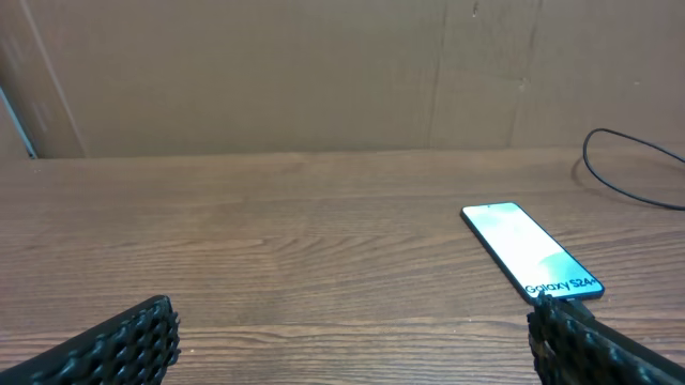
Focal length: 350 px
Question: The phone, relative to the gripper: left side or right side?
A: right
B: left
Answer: A

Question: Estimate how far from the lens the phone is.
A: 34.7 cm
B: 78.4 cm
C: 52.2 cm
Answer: A

